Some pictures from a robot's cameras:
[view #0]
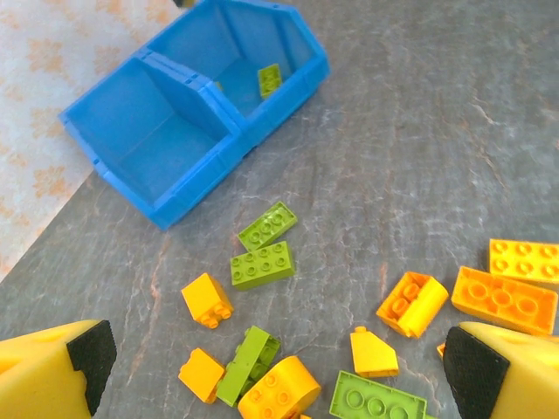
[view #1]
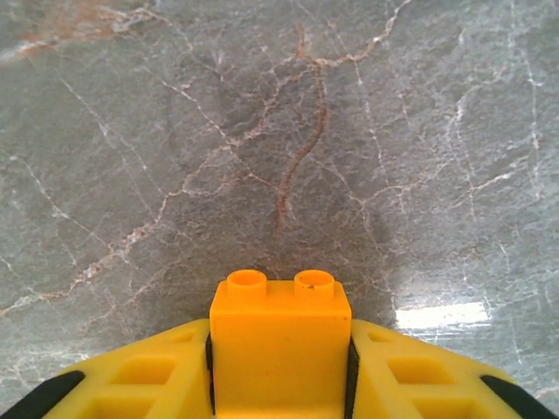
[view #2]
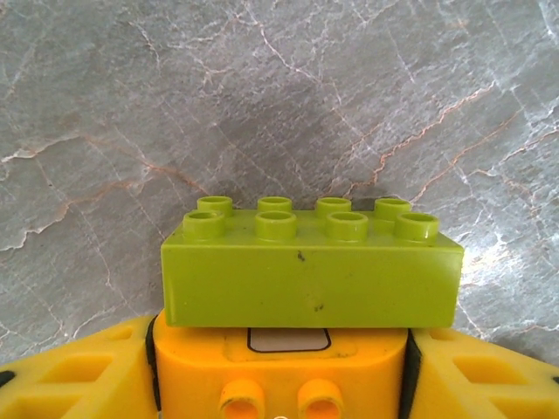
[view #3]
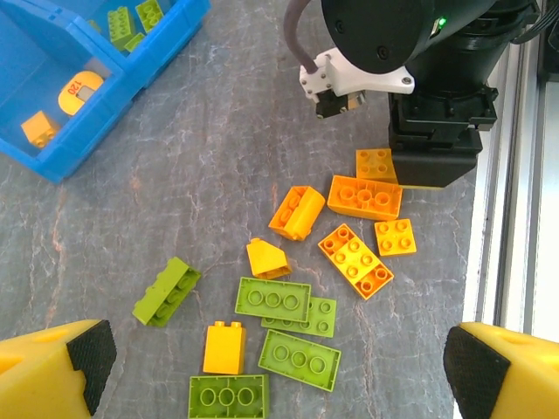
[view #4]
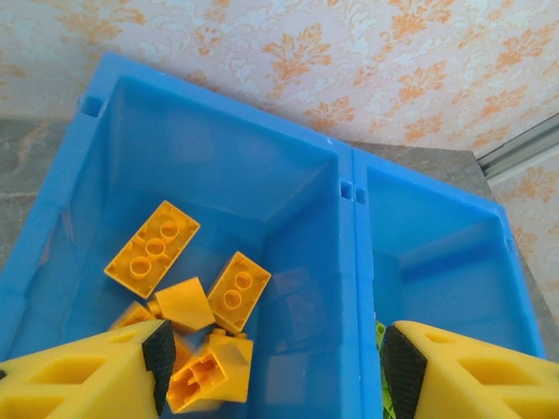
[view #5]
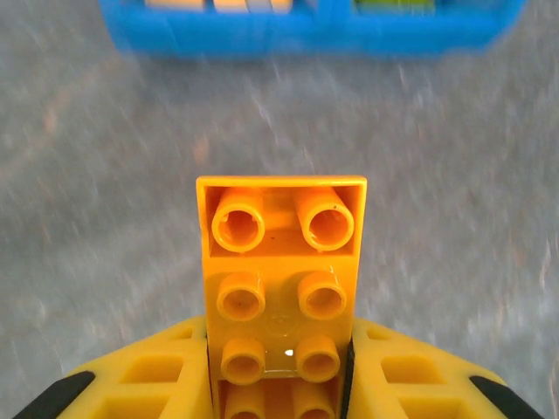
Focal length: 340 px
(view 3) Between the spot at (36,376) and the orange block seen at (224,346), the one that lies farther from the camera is the orange block seen at (224,346).
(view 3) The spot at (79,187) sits 42.0 centimetres from the camera.
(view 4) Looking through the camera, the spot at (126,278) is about 21.5 centimetres away.
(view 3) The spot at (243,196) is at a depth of 36.7 centimetres.
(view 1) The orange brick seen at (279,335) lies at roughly 7.5 centimetres from the camera.
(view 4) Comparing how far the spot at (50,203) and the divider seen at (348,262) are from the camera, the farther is the divider seen at (348,262).
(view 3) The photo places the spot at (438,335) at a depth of 28.0 centimetres.
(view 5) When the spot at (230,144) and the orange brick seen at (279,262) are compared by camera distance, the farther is the spot at (230,144).
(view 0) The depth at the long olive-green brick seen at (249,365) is 28.7 centimetres.
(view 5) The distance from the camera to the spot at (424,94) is 31.3 centimetres.
